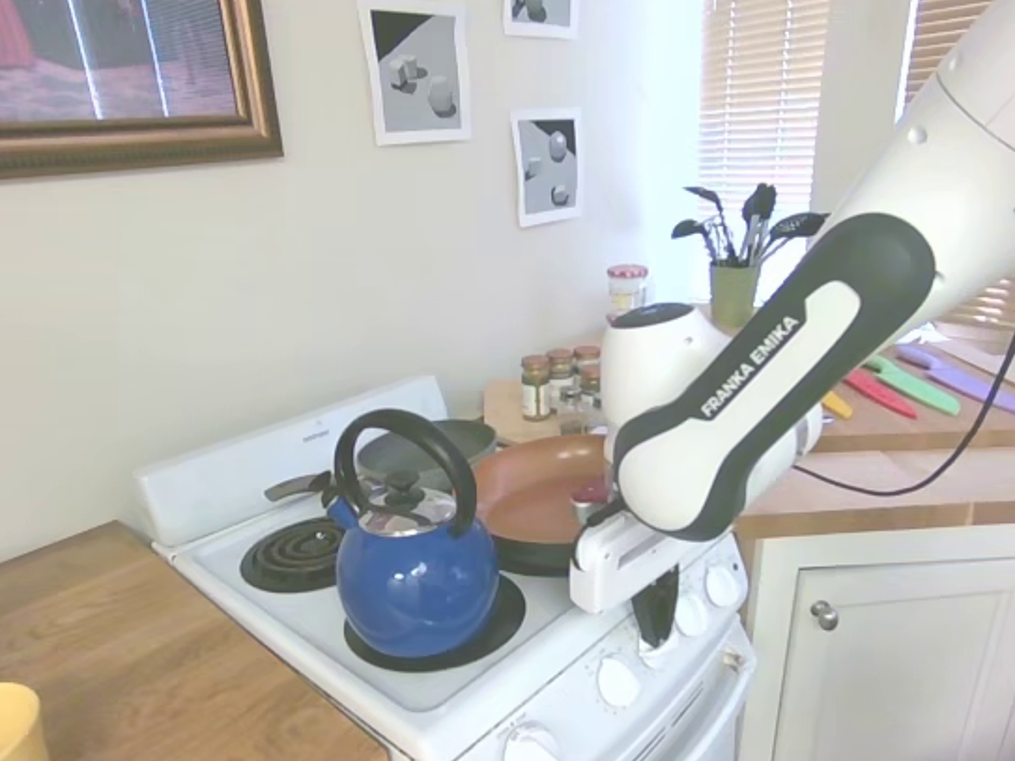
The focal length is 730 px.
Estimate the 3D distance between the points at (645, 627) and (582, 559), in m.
0.159
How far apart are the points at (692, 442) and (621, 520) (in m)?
0.188
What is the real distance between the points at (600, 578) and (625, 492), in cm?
13.8
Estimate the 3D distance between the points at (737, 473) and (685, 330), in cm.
14.8
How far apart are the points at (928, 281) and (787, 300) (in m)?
0.067
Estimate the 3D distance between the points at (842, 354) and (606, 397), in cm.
23.7
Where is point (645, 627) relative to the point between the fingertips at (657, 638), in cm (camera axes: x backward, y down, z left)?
1.3, -1.5, 1.4
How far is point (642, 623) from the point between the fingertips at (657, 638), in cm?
2.7
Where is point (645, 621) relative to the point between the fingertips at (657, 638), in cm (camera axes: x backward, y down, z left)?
1.9, -2.2, 1.6
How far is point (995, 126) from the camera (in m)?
0.353
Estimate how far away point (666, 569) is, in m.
0.705
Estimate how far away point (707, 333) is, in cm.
56.7
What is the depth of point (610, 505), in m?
0.638
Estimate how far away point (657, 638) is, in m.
0.734
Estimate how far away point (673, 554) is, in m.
0.692
